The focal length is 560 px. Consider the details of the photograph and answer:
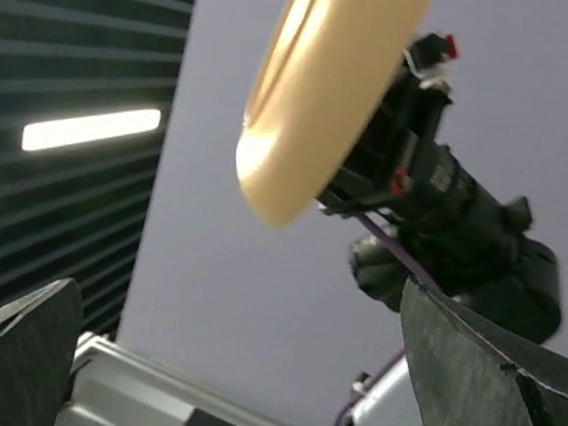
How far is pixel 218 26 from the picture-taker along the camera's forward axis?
0.802 metres

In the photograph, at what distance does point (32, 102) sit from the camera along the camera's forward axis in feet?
8.984

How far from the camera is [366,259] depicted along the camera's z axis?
0.458 metres

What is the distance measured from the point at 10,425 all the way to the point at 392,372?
454mm

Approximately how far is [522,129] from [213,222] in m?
0.463

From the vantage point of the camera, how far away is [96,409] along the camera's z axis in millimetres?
3401

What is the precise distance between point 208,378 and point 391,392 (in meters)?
0.517

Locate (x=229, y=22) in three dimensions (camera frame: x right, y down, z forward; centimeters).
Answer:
(-7.7, -27.0, 79.5)

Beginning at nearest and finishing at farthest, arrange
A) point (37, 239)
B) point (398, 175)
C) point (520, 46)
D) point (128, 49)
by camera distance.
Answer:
point (398, 175), point (520, 46), point (37, 239), point (128, 49)

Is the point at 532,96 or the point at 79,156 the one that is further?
the point at 79,156

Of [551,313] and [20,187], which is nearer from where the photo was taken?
[551,313]

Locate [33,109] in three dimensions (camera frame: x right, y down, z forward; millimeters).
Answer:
(-1255, -519, 2764)

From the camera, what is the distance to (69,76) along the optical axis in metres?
2.931

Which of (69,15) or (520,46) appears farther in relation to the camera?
(69,15)

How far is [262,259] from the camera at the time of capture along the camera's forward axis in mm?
875

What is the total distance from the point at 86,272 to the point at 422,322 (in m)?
3.796

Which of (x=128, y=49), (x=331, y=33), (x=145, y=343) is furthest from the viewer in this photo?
(x=128, y=49)

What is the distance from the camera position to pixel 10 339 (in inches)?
4.17

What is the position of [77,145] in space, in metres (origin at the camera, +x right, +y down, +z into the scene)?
(-1.173, -0.386, 3.154)

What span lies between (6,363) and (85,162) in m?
3.365

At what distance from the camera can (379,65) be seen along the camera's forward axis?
18.8 centimetres

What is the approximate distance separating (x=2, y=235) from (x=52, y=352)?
303.7 cm

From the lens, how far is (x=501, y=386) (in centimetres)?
8.8
